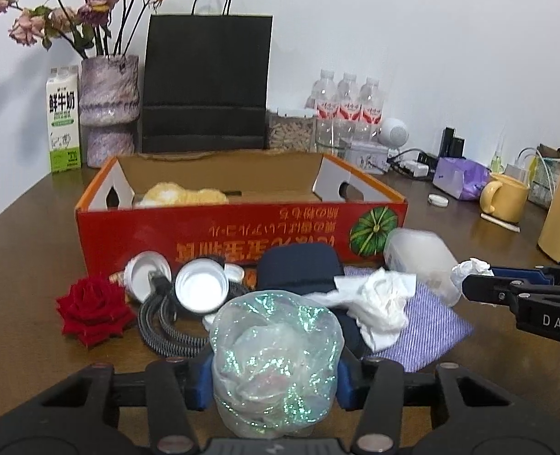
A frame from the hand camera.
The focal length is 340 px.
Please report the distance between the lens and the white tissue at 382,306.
22.0 centimetres
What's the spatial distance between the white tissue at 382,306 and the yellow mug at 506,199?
52.1 centimetres
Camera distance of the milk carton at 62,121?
59.6 centimetres
